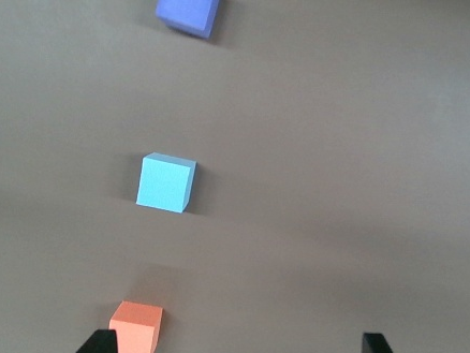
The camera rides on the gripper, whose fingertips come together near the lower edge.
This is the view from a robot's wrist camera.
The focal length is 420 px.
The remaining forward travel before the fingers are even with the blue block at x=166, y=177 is 36.4 centimetres.
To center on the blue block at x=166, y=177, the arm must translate left.
